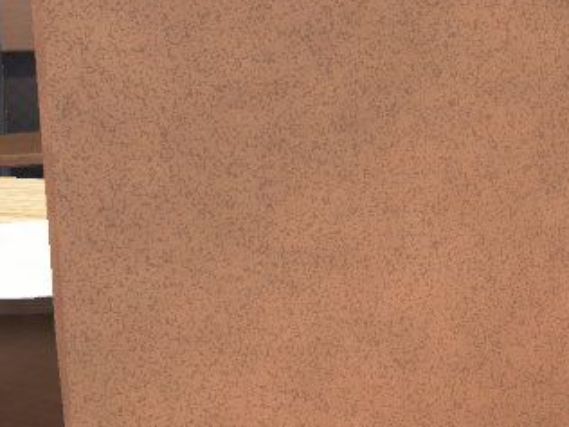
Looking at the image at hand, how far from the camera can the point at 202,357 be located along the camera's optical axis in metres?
0.257

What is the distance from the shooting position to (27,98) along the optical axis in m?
2.753

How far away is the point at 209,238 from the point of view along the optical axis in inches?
9.88

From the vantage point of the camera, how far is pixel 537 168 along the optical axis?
272 mm

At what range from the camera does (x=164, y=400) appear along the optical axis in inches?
10.11

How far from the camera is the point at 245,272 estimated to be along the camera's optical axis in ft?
0.838

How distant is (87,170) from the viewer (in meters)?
0.239

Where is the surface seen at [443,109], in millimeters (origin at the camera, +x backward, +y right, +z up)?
(-261, 44, 29)

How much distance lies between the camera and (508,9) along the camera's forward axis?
0.260m

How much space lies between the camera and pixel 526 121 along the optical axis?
10.57 inches
